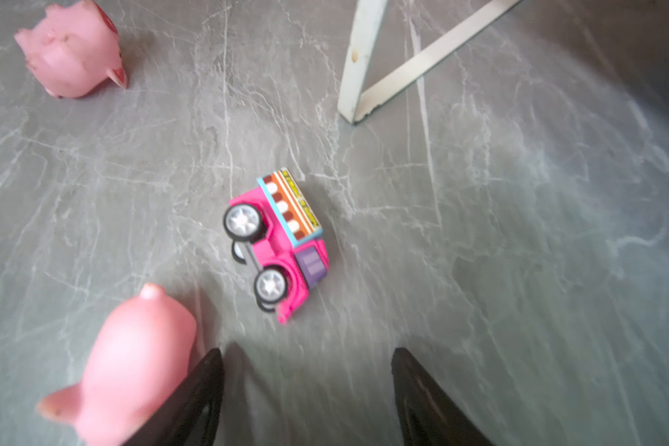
1. how much do we shift the wrist sideways to center the fingers on the pink pig seen at (71, 49)
10.7 centimeters left
2. Tell me how the hand must move, in its own frame, to be at the pink car seen at (273, 226).
1.1 centimeters left, 4.3 centimeters up, 1.8 centimeters forward
3. From the end effector's own viewpoint, up or down to point at the pink pig seen at (71, 49)?
Up
4. How far is the pink pig seen at (71, 49) beyond where the jaws currently end, along the gripper axis?
7.6 centimeters
